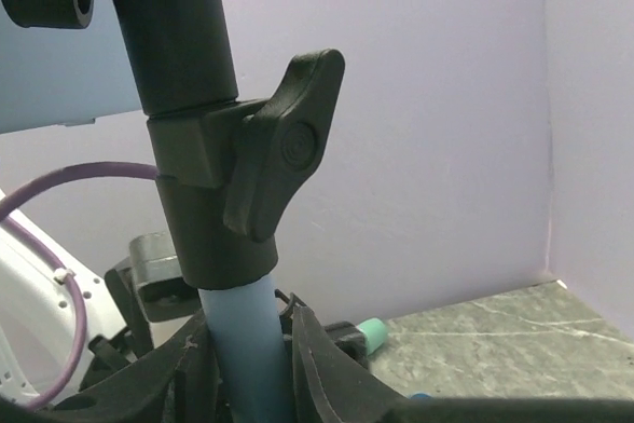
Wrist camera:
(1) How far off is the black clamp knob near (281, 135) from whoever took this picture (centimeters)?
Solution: 9.7 centimeters.
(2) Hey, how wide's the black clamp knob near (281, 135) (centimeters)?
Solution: 1.9 centimeters.
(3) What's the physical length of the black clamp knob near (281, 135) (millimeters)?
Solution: 45 millimeters.
